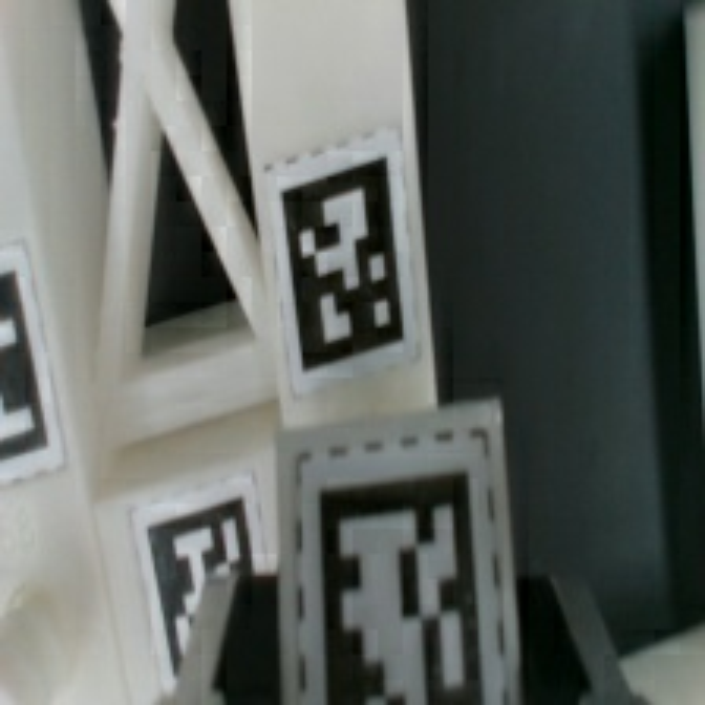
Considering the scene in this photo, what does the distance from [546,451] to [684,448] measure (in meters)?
0.058

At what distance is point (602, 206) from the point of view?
0.193 metres

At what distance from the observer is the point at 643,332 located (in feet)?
0.657

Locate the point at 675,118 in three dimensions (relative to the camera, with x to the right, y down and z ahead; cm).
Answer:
(12.0, -4.9, 18.8)

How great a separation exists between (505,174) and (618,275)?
5.1 cm

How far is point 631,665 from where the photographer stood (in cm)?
21.9

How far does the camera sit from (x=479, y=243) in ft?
0.636

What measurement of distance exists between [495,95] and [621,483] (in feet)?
0.348

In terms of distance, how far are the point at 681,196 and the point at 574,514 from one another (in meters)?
0.082

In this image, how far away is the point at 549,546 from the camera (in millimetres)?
213

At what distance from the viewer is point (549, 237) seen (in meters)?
0.194

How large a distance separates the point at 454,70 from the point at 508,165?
2.9 centimetres

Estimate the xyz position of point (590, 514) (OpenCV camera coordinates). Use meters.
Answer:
(0.098, 0.040, 0.211)

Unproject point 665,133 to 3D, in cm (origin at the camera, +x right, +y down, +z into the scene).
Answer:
(11.7, -4.6, 18.9)

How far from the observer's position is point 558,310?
0.650 feet

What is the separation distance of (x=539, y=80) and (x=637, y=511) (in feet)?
0.364

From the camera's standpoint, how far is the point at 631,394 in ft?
0.669

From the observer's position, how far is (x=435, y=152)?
7.42 inches
